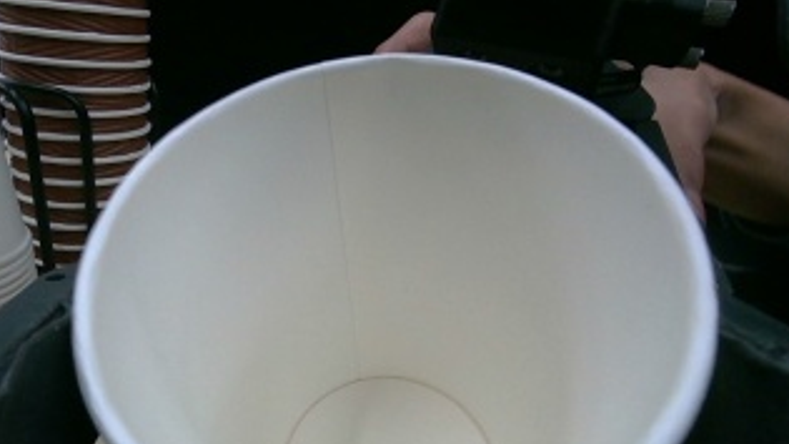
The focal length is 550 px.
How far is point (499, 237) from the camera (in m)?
0.097
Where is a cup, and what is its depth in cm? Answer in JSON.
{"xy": [394, 309], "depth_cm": 12.7}
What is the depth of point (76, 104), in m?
0.298
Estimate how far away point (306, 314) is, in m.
0.122
